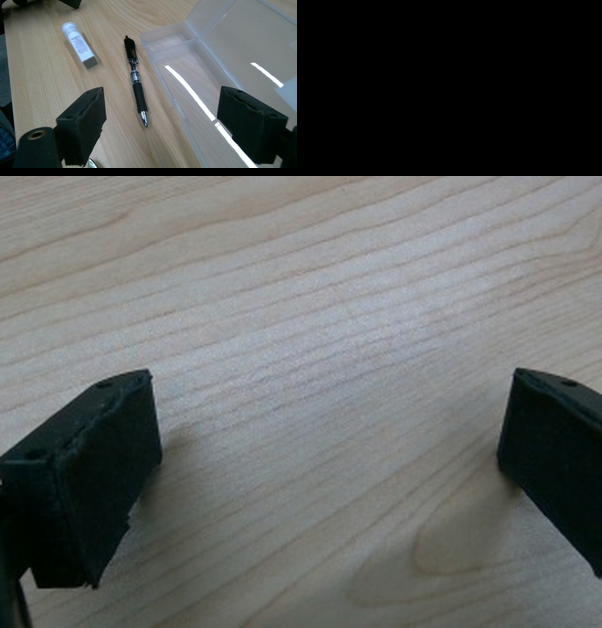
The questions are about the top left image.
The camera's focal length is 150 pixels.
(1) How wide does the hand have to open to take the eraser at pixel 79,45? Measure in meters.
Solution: Roughly 0.021 m.
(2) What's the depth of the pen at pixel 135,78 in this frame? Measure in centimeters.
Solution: Maybe 19.1 cm.
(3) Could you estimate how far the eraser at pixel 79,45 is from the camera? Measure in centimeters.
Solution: Maybe 21.6 cm.
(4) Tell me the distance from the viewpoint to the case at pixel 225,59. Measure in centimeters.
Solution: It's about 19.6 cm away.
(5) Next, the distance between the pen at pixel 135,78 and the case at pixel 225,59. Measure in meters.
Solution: Straight line: 0.119 m.
